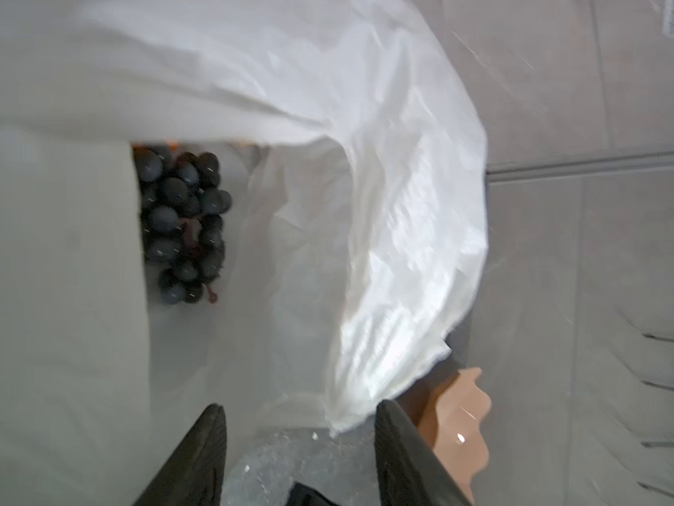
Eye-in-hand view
Q1. From the camera's point of view, which is nearer: point column 489, row 388 or point column 157, row 248?
A1. point column 157, row 248

Q2. Compare the depth of point column 606, row 110 and point column 190, row 468; which is closer to the camera?
A2. point column 190, row 468

Q3. Quick sanity check: point column 636, row 40 more than 28 centimetres out from the camera? (Y/N)
A3. Y

Q4. Range to point column 515, row 126 in cm? Roughly is fine.
A4. 72

Q5. How far back from the lens is point column 619, row 34 in cm? Roughly is fine.
A5. 50

Q6. What distance is there between point column 636, row 40 and point column 157, row 248 in cm? Roughly is fine.
A6. 68

Q7. If I drew a straight line from point column 619, row 34 to point column 489, row 388, how long would it be in cm? Roughly is fine.
A7. 66

